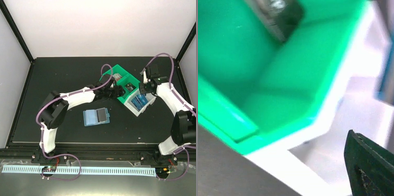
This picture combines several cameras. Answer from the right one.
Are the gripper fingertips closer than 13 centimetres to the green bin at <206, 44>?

Yes.

